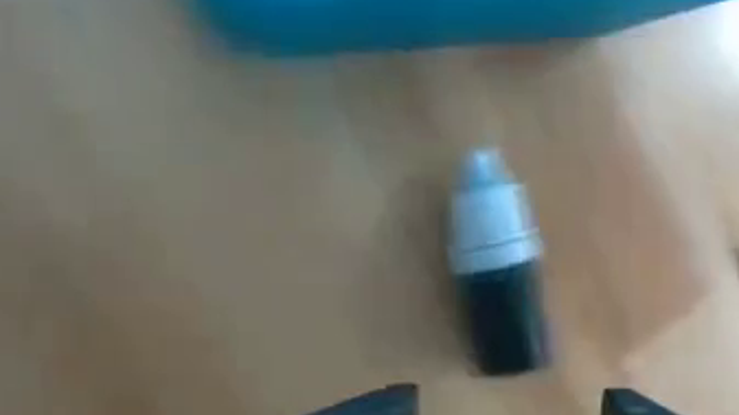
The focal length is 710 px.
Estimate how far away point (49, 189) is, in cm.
13.6
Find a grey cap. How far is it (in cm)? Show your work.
Position in the image: (494, 222)
Edge pixels: (495, 152), (495, 268)
Size in pixels = 268 - 152 = 116 px
Actual size: about 2.9 cm
Depth = focal length * actual size / size in pixels = 710 * 2.9 / 116 = 17.8 cm
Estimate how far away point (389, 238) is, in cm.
16.4
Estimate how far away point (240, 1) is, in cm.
13.5
